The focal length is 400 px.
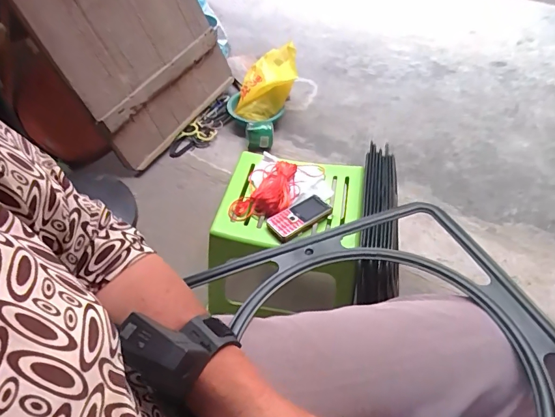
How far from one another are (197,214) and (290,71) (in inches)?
29.57

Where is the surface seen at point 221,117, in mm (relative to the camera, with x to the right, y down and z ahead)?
(-219, -358, 1585)

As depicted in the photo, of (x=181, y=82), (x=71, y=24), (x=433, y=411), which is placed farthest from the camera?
(x=181, y=82)

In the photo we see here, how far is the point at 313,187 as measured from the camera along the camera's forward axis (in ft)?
2.728

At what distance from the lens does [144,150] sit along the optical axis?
4.324ft

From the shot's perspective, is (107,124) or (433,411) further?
(107,124)

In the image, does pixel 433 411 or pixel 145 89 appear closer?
pixel 433 411

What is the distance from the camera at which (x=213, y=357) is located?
293 mm

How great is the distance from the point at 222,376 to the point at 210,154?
47.14 inches

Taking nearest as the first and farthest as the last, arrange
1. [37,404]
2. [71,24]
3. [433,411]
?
[37,404]
[433,411]
[71,24]

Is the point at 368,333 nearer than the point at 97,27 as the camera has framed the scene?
Yes

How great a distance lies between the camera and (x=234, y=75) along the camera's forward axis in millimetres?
1829

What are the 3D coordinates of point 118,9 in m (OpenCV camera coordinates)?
(-0.491, -0.616, 1.246)

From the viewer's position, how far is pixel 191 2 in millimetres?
1570

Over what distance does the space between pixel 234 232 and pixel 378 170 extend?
1.132 ft

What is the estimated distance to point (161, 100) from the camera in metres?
1.373

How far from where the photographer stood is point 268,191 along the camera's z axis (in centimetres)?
81.2

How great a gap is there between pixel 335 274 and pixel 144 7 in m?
1.129

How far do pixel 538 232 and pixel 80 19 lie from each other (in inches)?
56.27

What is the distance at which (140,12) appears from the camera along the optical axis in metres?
1.310

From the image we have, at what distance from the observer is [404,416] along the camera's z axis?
12.86 inches

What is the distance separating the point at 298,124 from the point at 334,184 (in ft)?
2.448

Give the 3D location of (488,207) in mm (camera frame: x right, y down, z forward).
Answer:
(633, -3, 1206)
